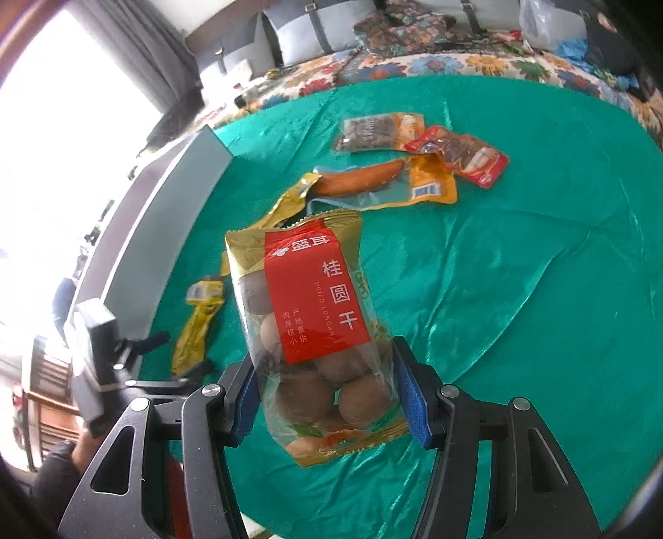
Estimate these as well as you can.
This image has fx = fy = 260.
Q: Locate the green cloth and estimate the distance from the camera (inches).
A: (x=539, y=270), 6.5 inches
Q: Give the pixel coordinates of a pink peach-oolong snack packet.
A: This photo doesn't show any pink peach-oolong snack packet.
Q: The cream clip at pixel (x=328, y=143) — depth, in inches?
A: I don't see a cream clip.
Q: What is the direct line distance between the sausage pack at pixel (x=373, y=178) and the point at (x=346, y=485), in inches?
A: 11.7 inches
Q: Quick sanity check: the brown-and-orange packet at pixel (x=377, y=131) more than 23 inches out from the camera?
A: no
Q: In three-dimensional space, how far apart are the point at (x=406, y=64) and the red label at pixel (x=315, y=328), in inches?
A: 33.5 inches
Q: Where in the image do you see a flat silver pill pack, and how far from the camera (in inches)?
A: I don't see any flat silver pill pack in this image.
